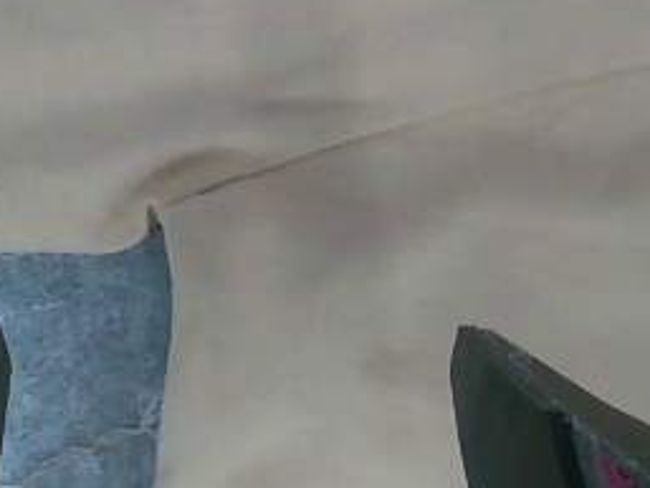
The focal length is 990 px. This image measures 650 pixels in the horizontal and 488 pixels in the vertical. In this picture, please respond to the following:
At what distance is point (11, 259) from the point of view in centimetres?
22.8

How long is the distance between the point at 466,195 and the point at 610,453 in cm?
14.0

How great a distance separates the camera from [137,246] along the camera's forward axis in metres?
0.230

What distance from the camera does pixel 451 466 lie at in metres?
0.237

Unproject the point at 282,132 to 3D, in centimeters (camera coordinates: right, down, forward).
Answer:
(-1.0, -2.6, 22.8)

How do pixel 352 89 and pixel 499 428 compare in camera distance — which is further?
pixel 352 89

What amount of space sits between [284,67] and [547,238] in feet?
0.241

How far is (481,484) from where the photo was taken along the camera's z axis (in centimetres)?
13.7

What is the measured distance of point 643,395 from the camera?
0.805ft

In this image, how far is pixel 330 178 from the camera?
230 millimetres

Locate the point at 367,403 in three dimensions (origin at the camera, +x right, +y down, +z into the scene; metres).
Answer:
(0.010, 0.037, 0.235)

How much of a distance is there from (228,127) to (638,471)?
0.498 feet

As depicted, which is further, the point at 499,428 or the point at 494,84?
the point at 494,84

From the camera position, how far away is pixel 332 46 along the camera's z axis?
22.8cm

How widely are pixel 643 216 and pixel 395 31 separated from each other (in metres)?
0.073

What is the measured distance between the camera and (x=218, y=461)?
0.236 meters

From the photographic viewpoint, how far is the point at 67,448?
0.234 metres

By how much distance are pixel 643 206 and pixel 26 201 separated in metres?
0.145

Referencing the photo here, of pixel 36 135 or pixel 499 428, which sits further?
pixel 36 135

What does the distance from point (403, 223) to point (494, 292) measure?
27 millimetres

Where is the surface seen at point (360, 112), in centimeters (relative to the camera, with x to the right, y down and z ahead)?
(0.8, -3.0, 23.0)
